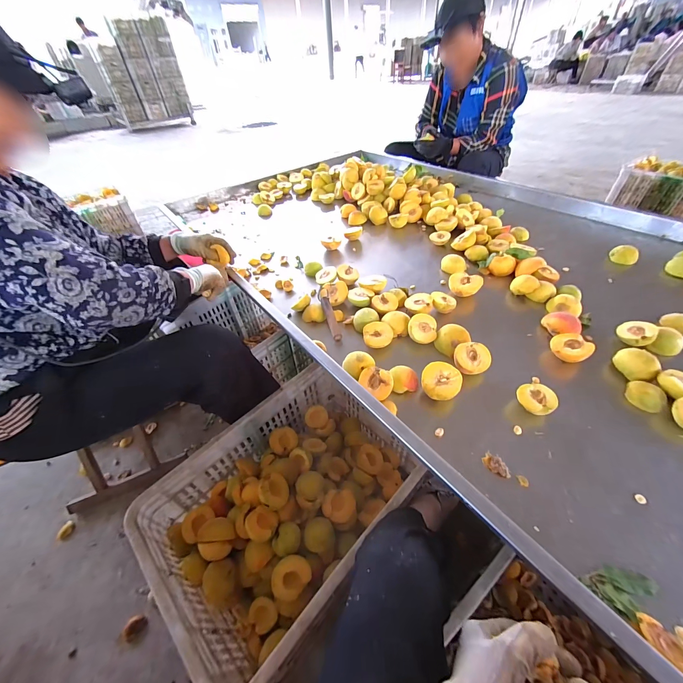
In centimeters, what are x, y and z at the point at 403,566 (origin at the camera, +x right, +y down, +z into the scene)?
(6.5, 23.6, 30.6)

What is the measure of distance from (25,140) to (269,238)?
0.597 meters

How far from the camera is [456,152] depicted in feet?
4.628

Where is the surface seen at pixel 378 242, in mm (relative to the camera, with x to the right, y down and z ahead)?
(130, -351, 1029)

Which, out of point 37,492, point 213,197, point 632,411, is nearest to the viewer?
point 632,411

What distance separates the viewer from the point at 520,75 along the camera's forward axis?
136.3 cm

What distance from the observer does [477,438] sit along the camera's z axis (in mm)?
463

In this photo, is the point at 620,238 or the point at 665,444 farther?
the point at 620,238

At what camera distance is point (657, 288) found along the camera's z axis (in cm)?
74.1

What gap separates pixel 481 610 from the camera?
600 mm

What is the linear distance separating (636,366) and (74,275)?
0.936m

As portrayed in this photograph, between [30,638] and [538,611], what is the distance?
108.4 centimetres

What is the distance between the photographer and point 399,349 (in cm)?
62.8

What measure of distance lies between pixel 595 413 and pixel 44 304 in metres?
0.875

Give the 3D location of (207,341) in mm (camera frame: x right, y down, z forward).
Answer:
(-248, 0, 540)

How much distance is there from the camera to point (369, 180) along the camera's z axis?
116.1 centimetres

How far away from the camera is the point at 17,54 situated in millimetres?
438

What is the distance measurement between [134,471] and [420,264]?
1.064m

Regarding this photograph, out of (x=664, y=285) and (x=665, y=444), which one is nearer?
(x=665, y=444)

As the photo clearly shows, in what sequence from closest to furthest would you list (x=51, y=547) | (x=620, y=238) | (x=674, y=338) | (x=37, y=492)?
(x=674, y=338) < (x=51, y=547) < (x=37, y=492) < (x=620, y=238)

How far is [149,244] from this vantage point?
0.783 meters

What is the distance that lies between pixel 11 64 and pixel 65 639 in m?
1.082

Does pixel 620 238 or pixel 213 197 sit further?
pixel 213 197
